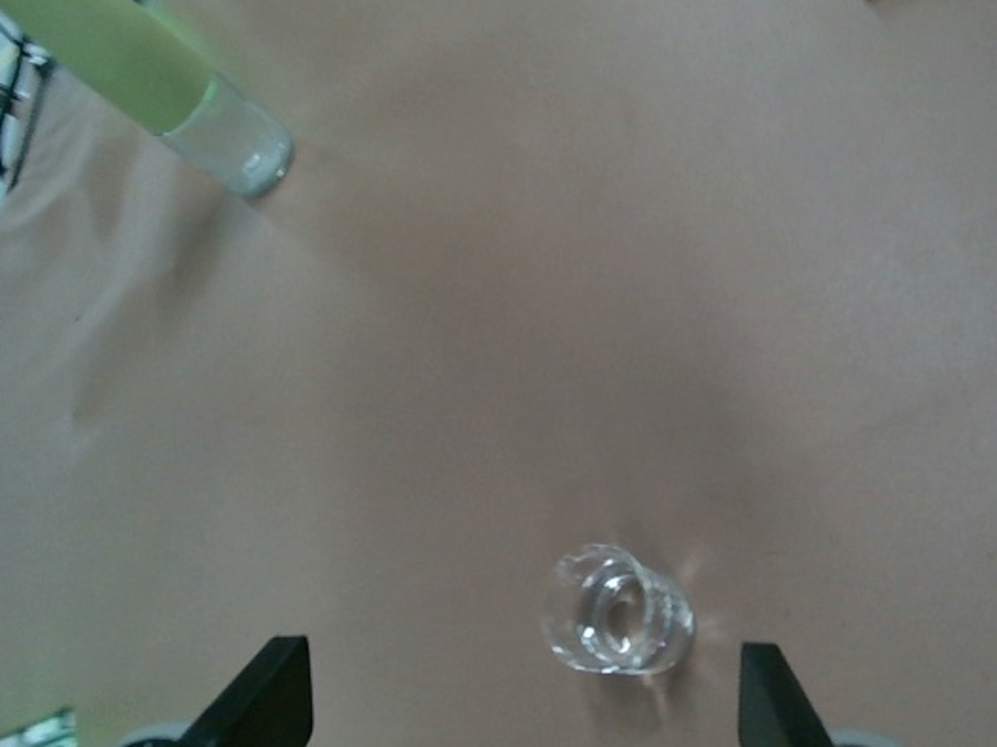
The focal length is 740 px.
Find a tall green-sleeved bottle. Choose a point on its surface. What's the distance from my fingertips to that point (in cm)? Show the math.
Where the fingertips would meet: pixel (531, 657), depth ≈ 16.4 cm
Tall green-sleeved bottle: pixel (97, 33), depth ≈ 49.2 cm
Forward = object depth - fingertip depth = 49.2 - 16.4 = 32.8 cm
Right of the fingertips ≈ -31.7 cm
Down from the fingertips ≈ -30.3 cm
Distance = sqrt(forward^2 + right^2 + down^2) = sqrt(32.8^2 + (-31.7)^2 + (-30.3)^2) = 54.8 cm
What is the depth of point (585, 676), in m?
0.336
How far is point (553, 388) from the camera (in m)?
0.405
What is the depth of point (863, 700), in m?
0.283
